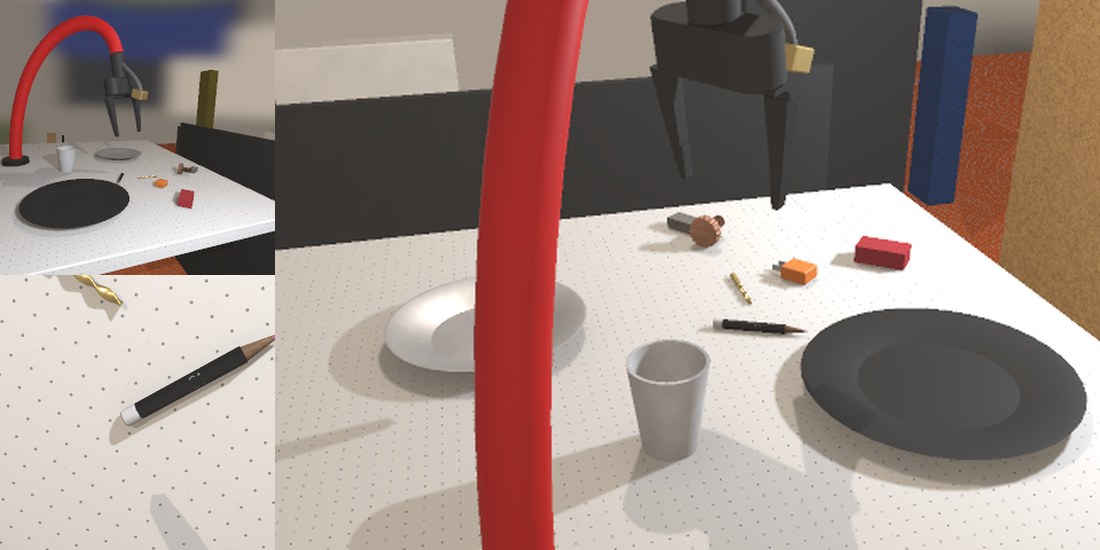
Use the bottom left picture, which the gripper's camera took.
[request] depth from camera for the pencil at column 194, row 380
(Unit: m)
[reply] 0.243
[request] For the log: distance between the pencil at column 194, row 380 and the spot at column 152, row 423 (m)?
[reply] 0.036
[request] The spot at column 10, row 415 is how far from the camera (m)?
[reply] 0.266
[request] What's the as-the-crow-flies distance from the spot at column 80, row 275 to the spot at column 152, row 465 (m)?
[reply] 0.111
